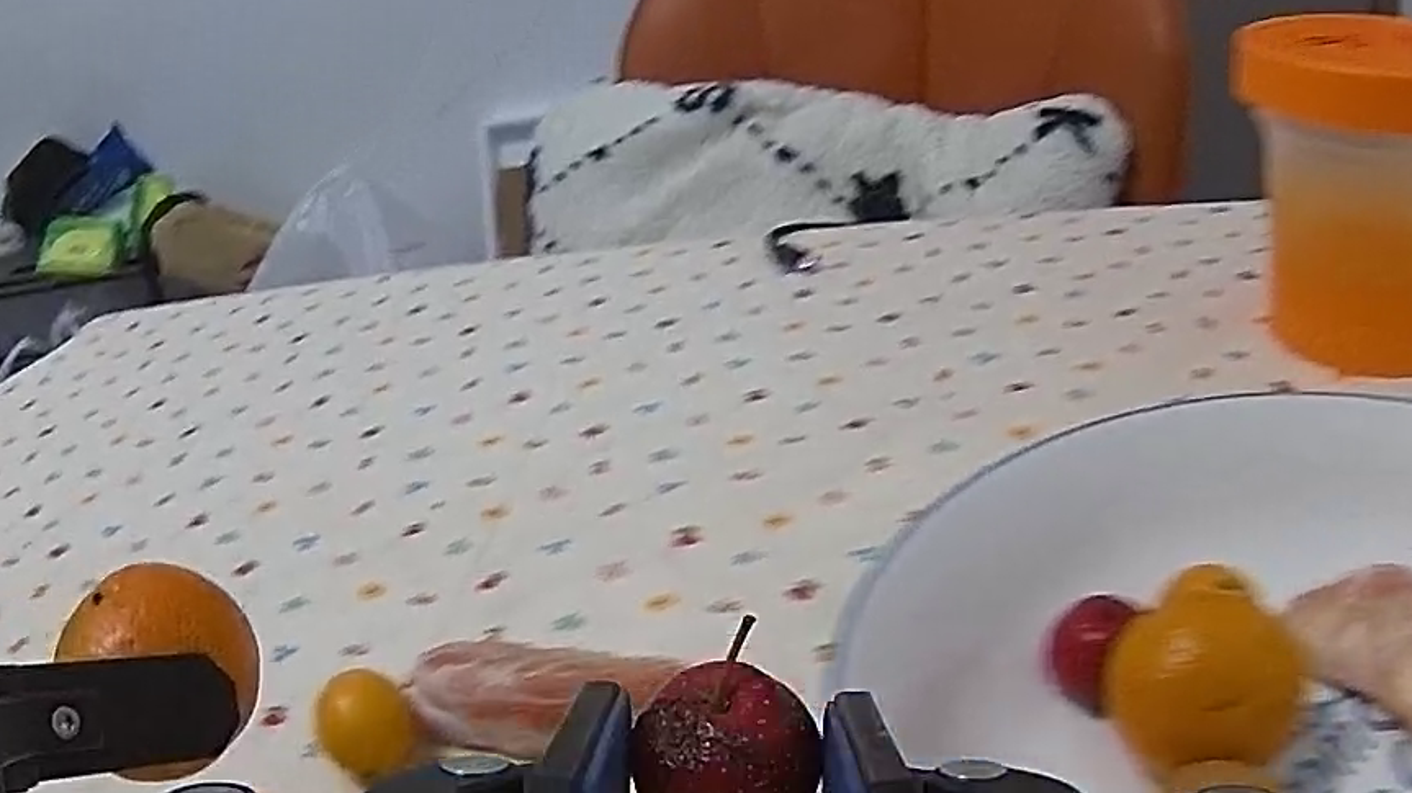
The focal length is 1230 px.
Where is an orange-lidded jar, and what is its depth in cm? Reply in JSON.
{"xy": [1386, 120], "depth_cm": 32.5}
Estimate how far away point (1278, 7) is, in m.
1.58
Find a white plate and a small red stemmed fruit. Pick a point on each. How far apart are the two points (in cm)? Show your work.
White plate: pixel (1277, 488), depth ≈ 28.2 cm
Small red stemmed fruit: pixel (1077, 643), depth ≈ 24.7 cm
Gap in the image plane ≈ 6.9 cm
Depth gap = 28.2 - 24.7 = 3.5 cm
Total distance = √(gap in the image plane² + depth gap²) = √(6.9² + 3.5²) = 7.7 cm
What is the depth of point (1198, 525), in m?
0.28
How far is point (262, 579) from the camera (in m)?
0.36
